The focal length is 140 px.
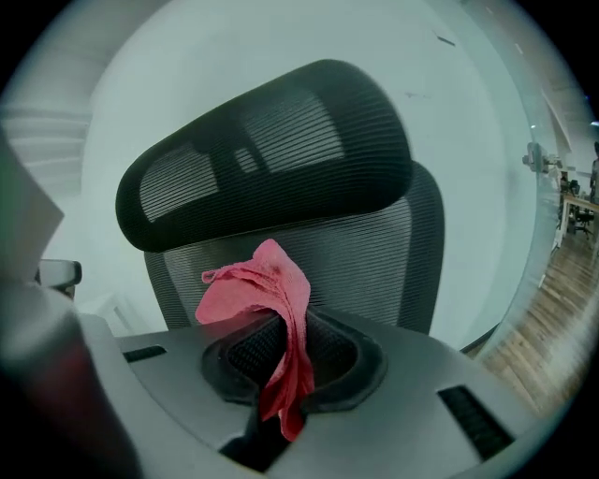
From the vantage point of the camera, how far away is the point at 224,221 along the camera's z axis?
16.5 cm

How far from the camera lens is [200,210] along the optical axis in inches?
6.15

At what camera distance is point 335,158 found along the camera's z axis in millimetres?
103

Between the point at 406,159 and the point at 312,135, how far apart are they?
0.249 feet

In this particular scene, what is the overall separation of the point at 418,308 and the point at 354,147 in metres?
0.220

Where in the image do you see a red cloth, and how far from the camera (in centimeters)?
(266, 298), 9.9 centimeters

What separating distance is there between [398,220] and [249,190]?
17.8cm

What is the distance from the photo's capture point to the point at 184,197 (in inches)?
5.87

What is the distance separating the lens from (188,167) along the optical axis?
0.460 feet

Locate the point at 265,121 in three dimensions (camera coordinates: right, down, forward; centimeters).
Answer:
(-3.3, -11.3, 11.2)

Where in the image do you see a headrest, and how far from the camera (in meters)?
(266, 165), 0.124 meters

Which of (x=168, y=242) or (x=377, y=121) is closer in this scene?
(x=377, y=121)

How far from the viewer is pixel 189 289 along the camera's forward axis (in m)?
0.215

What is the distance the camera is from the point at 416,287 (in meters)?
0.155

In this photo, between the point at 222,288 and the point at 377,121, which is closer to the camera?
the point at 377,121

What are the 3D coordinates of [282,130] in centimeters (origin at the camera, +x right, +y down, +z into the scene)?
(-1.6, -9.7, 10.9)

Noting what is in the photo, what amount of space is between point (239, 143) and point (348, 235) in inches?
6.32

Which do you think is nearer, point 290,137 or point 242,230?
point 290,137

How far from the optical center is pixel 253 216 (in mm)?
157
